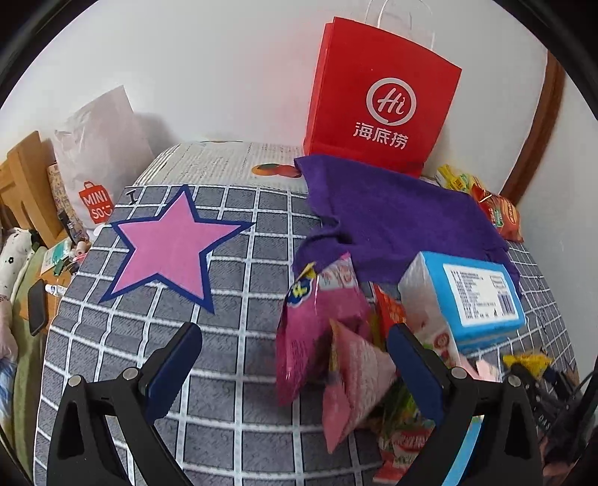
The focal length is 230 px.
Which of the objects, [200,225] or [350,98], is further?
[350,98]

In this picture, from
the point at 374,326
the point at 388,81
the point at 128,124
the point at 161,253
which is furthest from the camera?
the point at 128,124

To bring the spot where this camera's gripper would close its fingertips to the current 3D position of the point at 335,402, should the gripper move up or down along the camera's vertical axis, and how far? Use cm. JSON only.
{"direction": "down", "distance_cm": 4.7}

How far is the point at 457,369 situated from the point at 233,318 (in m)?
0.166

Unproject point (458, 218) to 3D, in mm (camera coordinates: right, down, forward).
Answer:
(308, -78, 347)

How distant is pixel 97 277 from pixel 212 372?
0.166 metres

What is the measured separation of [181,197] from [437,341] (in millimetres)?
324

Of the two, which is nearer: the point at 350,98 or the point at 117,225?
the point at 117,225

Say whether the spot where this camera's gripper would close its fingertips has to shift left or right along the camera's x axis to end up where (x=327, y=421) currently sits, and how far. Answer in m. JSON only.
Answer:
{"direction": "right", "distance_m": 0.020}

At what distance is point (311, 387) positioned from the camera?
157 mm

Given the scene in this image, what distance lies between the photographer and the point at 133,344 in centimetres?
14.8

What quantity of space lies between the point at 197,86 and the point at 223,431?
519 millimetres

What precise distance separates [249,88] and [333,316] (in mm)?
430

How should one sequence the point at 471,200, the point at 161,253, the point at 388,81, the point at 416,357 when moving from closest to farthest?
1. the point at 416,357
2. the point at 161,253
3. the point at 388,81
4. the point at 471,200

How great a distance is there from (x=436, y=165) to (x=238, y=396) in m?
0.622

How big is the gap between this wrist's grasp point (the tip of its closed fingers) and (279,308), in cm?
7.0

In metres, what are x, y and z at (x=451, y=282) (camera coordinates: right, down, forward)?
(0.140, 0.020, 0.170)

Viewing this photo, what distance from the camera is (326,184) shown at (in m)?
0.281

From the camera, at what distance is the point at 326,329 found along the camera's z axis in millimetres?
132

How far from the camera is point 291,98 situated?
0.364 meters

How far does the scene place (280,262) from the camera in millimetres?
231

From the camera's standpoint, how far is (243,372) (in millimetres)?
157

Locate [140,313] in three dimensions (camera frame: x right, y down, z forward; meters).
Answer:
(-0.138, 0.048, 0.168)

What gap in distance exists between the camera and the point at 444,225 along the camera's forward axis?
0.327 metres

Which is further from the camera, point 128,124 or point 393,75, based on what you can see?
point 128,124

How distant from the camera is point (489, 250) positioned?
0.294 m

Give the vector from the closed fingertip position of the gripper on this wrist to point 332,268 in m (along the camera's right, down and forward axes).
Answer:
(0.025, -0.028, 0.024)
